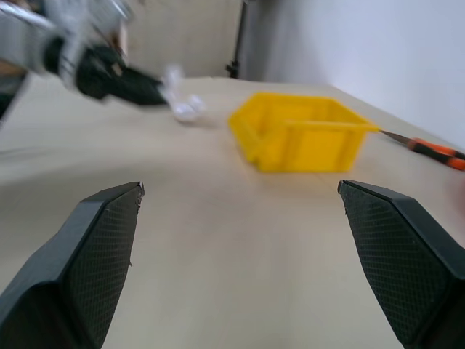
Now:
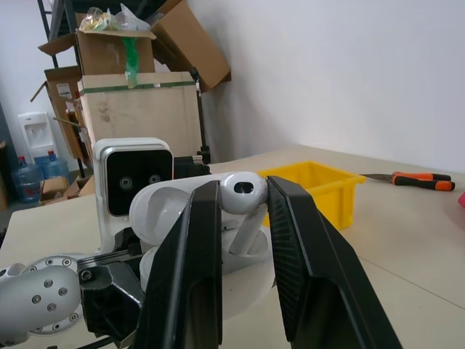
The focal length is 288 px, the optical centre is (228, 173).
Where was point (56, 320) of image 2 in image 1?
moved
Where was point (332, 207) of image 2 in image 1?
[335, 147]
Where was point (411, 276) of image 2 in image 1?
hidden
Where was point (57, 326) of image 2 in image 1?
moved
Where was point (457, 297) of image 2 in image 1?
hidden
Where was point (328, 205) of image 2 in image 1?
[332, 144]
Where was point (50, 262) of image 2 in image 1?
moved
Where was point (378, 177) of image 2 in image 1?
[397, 138]
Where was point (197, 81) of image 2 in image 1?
out of view
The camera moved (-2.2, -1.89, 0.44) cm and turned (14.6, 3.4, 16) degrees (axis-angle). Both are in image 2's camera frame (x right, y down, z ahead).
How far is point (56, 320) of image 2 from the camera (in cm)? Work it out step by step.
Same point in image 1: it moved, so can't triangulate
Estimated depth: about 20.5 cm
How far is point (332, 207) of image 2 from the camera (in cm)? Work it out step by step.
Same point in image 1: (335, 147)
Lens distortion: small
With the camera's turn undone = (335, 147) rotated by (-14.6, -3.4, -16) degrees = (315, 194)
Disparity in x = 315 - 332 = -17 px
Pixels from centre = 315 - 228 = 87 px
Depth = (focal length * move right - pixels from centre * move ahead) / disparity = (288 * (-2.2) - 87 * 0.44) / (-17) = (-633.6 - 38.28) / (-17) = -671.88 / (-17) = 39.5 cm
